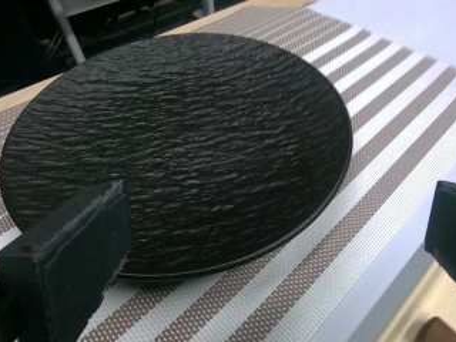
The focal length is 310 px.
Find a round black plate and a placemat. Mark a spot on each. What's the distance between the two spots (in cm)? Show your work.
Round black plate: pixel (198, 114), depth ~ 21.9 cm
Placemat: pixel (421, 104), depth ~ 24.1 cm
Offset in the image plane ~ 17.1 cm
Depth offset = 24.1 - 21.9 = 2.2 cm
Distance = sqrt(offset in the image plane**2 + depth offset**2) = sqrt(17.1**2 + 2.2**2) = 17.2 cm
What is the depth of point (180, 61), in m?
0.251
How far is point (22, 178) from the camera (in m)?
0.167
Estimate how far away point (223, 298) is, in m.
0.147
